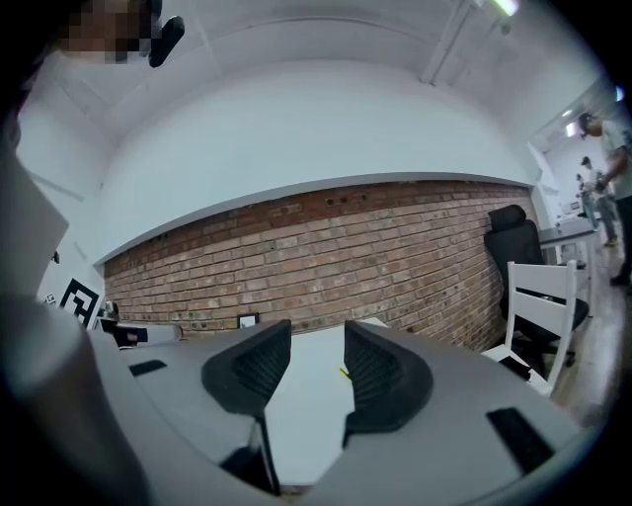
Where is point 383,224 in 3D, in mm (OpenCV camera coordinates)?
(354, -138, 752)

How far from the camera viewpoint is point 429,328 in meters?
0.656

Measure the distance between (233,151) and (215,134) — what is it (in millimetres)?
268

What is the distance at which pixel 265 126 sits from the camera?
699 millimetres

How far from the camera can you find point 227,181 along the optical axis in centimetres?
63.6

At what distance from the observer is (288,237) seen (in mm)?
736

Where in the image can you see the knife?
[344, 374]

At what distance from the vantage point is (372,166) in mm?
654

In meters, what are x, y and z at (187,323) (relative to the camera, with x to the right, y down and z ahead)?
(-0.755, 0.424, 0.648)

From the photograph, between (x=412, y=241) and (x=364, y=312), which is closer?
(x=364, y=312)

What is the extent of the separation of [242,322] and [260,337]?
0.727 metres

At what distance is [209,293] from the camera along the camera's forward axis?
2.243 feet

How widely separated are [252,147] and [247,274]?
0.673 meters

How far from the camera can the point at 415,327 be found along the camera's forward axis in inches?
25.97

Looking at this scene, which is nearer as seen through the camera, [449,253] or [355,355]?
[355,355]

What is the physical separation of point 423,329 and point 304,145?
116.3 cm

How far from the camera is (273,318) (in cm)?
66.9

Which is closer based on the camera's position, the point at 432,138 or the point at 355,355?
the point at 355,355
